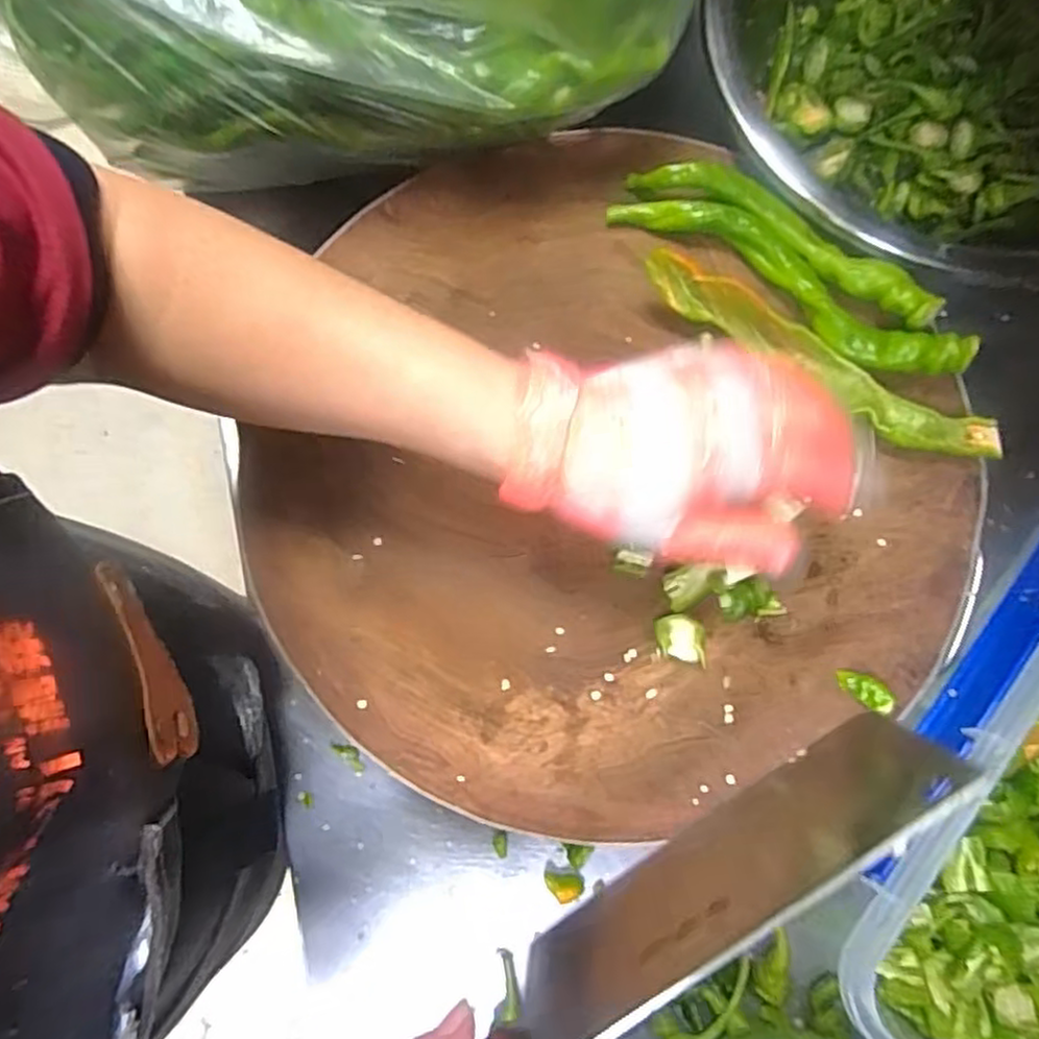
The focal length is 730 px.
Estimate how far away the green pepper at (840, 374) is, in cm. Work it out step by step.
Endpoints: (645, 266), (996, 459)
Real size ≈ 22.4 cm
Size in the image = √((996 − 645)² + (459 − 266)²) = 401 px
Depth = focal length × real size / size in the image = 730 × 22.4 / 401 = 40.8 cm
